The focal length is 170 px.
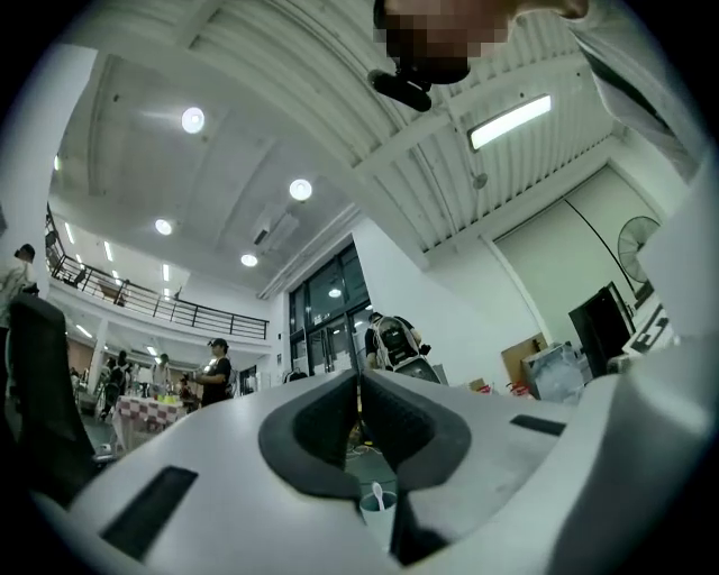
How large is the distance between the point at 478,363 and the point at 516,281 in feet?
4.350

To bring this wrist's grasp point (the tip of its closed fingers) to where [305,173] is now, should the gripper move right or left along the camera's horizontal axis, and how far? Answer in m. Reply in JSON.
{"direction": "left", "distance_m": 1.380}

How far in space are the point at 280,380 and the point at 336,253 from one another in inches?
173.36

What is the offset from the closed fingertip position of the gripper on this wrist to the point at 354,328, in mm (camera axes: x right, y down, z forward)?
(-118, 950, 3926)

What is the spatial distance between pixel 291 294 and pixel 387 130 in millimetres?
6228

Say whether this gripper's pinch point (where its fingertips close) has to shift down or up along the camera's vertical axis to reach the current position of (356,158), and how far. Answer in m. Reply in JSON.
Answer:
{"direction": "up", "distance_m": 1.322}

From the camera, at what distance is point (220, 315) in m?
4.894

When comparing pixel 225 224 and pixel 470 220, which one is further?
pixel 225 224

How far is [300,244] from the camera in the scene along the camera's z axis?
5.539 metres

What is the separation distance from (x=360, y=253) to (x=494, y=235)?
3011mm

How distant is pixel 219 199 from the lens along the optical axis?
3.672 metres

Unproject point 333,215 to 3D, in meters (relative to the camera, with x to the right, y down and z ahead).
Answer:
(-0.780, -2.180, 4.854)

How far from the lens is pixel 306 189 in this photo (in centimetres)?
384.3

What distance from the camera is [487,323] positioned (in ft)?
6.855

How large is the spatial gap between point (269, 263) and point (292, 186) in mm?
3196

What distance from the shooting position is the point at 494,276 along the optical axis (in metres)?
2.222

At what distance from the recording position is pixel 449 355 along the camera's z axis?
226.2 cm

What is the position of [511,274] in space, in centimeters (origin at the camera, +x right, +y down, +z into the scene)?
(229.7, -19.0, 204.5)

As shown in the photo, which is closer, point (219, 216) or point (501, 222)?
point (501, 222)

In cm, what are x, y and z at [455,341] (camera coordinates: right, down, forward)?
(145.2, 82.7, 229.0)

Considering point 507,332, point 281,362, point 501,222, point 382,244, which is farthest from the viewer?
point 281,362

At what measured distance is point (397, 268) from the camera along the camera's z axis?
3.429m

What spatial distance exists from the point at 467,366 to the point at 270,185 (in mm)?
5710

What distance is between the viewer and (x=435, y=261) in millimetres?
2947

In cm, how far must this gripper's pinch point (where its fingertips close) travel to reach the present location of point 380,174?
195.0

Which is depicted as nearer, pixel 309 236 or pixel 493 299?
pixel 493 299

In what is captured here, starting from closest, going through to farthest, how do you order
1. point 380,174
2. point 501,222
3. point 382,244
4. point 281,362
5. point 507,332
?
point 380,174, point 507,332, point 501,222, point 382,244, point 281,362
